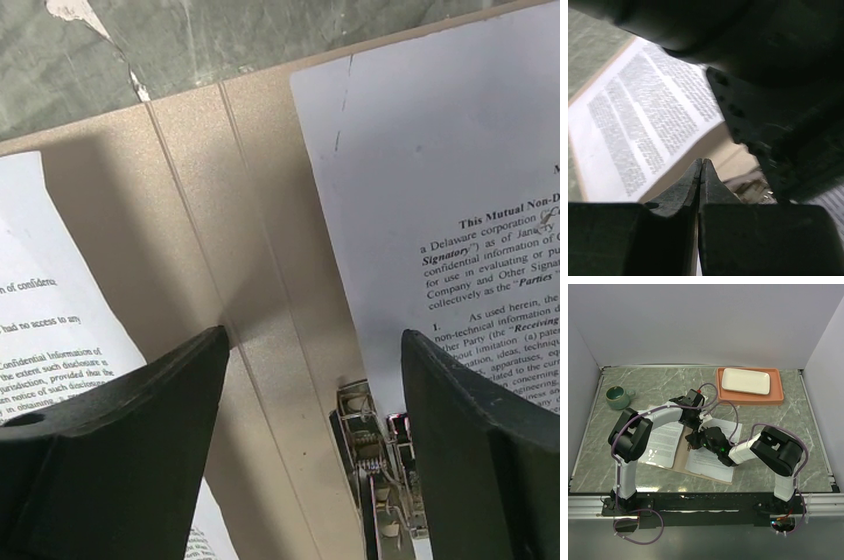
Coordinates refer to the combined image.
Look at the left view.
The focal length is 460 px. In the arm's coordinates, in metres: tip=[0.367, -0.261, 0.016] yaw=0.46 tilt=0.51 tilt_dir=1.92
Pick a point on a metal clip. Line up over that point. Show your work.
Metal clip: pixel (377, 473)
Where the gripper would land: (311, 332)
Offset right in the image: about 0.025 m
Offset up in the image: about -0.062 m
Image right, in the arm's axes = (cos(yaw), sin(yaw)) = (cos(0.46), sin(0.46)) = (0.896, 0.444)
Image up, in the arm's axes = (-sin(yaw), cos(yaw)) = (-0.444, 0.896)
Move = offset right * image right + offset up * image up = 0.025 * (0.896, 0.444) + (-0.062) * (-0.444, 0.896) = (0.050, -0.044) m
Target = tip + move = (0.367, -0.261) + (0.050, -0.044) = (0.417, -0.305) m
Length of the move = sqrt(0.050^2 + (-0.044)^2) = 0.067 m
Already lined up (within 0.02 m)? 0.067 >= 0.02, so no
